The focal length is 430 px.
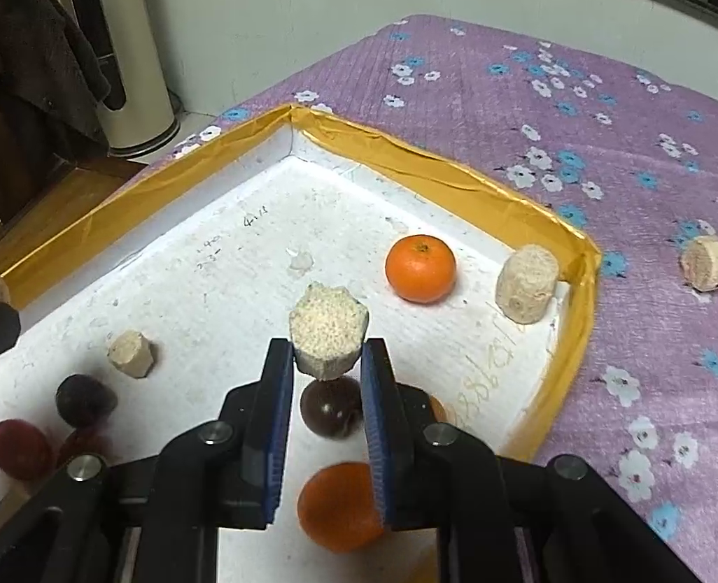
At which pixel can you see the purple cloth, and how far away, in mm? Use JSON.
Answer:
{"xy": [679, 120], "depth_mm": 362}

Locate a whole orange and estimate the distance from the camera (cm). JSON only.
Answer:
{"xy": [420, 268], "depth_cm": 19.8}

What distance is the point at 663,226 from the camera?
254mm

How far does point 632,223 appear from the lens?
10.14 inches

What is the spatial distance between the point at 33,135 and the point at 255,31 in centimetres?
99.4

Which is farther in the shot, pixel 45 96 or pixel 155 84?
pixel 155 84

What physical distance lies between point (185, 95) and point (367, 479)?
2092 mm

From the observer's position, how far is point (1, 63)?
1.671 feet

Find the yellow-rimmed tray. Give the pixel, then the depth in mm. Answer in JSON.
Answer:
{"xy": [584, 288], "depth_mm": 176}

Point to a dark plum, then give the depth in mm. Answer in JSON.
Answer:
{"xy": [329, 410], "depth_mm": 161}

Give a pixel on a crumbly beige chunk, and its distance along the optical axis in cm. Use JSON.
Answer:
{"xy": [329, 328], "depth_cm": 12.1}

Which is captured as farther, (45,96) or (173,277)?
(45,96)

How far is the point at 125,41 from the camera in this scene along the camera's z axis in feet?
4.221

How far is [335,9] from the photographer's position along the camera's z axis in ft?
3.835

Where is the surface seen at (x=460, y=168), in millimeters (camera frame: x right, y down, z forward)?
(56, -66, 224)

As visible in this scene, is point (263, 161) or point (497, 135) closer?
point (263, 161)

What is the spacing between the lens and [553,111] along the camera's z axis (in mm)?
350

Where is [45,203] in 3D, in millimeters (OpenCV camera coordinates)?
(-642, -167, 702)

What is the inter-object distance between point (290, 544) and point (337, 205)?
7.43 inches

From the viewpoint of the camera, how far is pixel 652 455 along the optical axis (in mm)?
157

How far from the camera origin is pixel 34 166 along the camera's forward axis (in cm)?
69.2

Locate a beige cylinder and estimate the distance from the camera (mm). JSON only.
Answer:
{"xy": [526, 282], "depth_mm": 189}

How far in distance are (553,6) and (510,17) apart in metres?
0.132
